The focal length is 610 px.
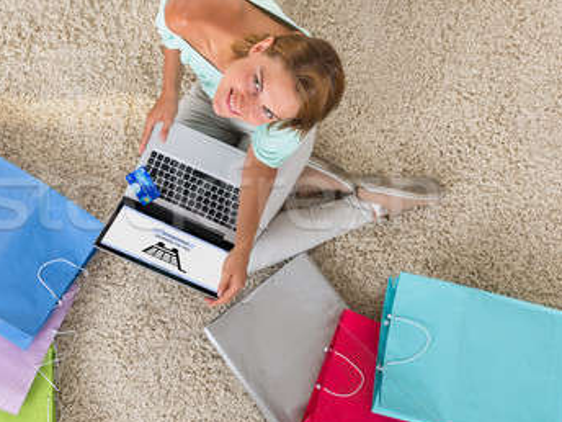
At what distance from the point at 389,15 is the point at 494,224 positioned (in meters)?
0.61

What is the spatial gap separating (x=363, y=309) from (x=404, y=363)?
21 centimetres

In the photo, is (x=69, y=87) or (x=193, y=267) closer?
(x=193, y=267)

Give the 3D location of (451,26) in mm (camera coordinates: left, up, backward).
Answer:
(-455, 496, -1699)

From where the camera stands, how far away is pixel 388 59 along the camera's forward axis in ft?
5.45

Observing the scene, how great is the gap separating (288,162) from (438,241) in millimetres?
476

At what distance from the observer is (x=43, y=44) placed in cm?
153

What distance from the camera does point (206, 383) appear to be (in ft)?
4.74

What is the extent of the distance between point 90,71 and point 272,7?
62 cm

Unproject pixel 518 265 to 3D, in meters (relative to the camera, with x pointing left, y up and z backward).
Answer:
(-0.59, -0.14, -1.60)

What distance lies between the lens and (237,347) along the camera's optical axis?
1416 millimetres

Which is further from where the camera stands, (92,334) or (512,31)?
(512,31)

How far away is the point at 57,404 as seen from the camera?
1.38 metres

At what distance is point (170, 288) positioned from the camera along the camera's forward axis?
1474mm

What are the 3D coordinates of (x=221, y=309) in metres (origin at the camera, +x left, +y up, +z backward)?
(0.15, -0.24, -1.49)

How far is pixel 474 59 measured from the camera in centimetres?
169

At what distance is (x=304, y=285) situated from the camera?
148cm

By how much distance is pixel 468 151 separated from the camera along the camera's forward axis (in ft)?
5.39

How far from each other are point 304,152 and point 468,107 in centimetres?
54

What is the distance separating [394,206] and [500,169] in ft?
1.03
